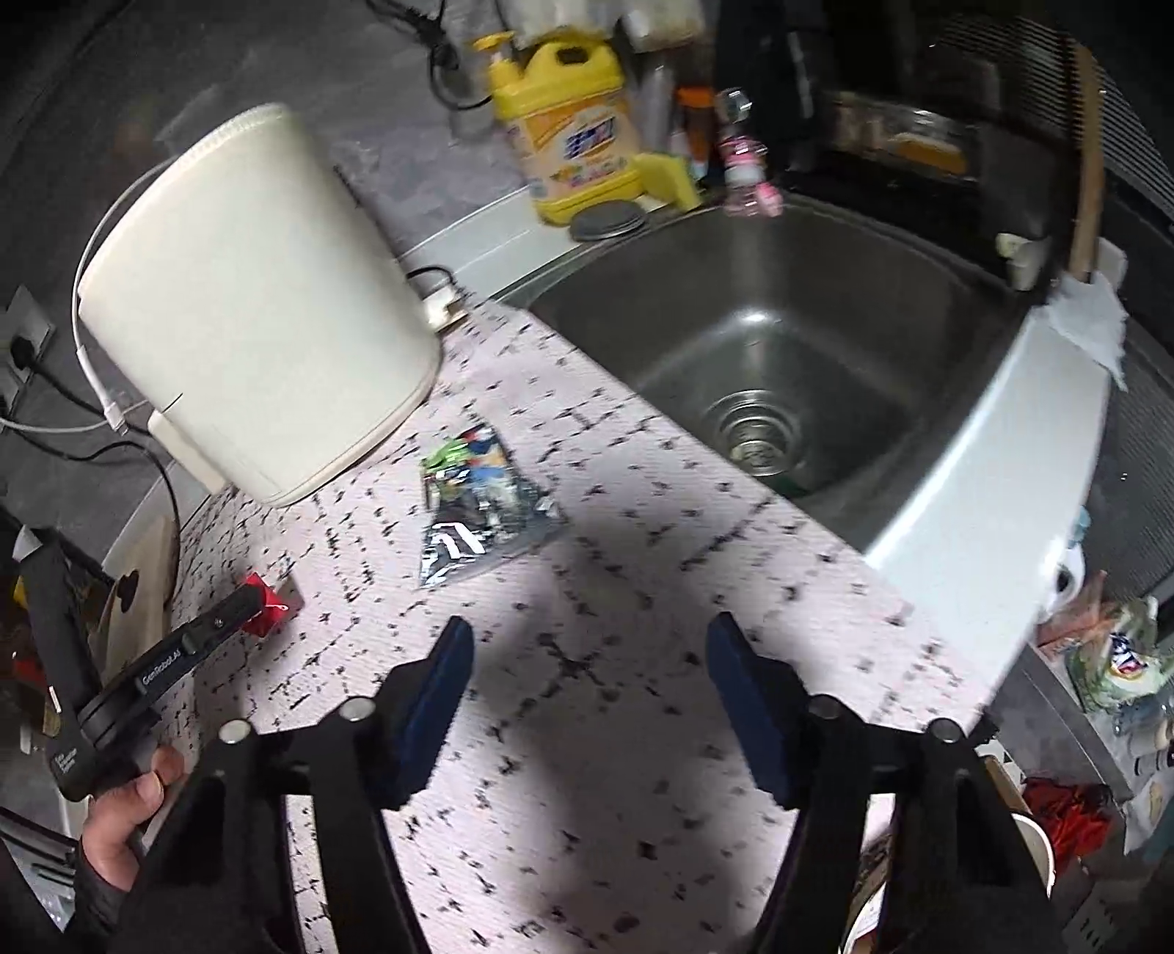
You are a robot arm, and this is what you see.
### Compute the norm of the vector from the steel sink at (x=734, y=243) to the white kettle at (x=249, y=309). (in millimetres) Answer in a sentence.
Taking depth into account, the steel sink at (x=734, y=243) and the white kettle at (x=249, y=309) are 442 millimetres apart.

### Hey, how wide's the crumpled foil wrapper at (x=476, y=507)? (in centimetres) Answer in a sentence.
The physical width of the crumpled foil wrapper at (x=476, y=507) comes out to 6.6 centimetres.

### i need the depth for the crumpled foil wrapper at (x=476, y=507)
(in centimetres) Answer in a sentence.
In camera coordinates, the crumpled foil wrapper at (x=476, y=507) has a depth of 21.5 centimetres.

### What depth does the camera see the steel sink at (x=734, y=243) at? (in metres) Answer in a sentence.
From where the picture was taken, the steel sink at (x=734, y=243) is about 0.402 metres away.

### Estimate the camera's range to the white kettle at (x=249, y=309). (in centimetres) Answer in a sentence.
Relative to the camera, the white kettle at (x=249, y=309) sits at a depth of 18.5 centimetres.

